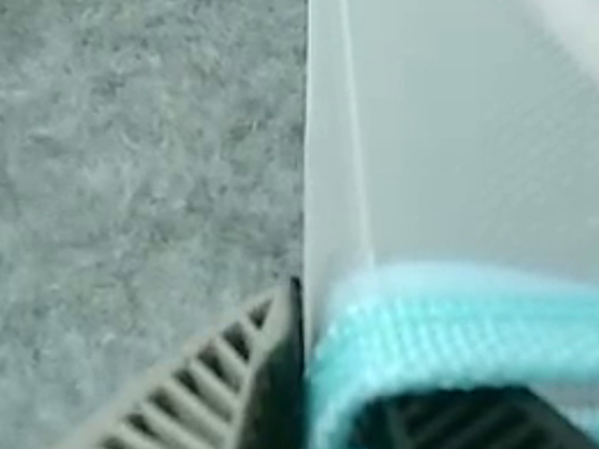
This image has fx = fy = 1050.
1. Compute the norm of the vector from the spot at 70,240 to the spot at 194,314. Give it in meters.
About 0.027 m
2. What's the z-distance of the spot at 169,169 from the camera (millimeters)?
About 207 mm
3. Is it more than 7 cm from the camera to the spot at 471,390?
Yep
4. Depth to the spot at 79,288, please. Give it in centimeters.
About 19.6 cm
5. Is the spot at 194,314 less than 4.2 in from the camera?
Nope
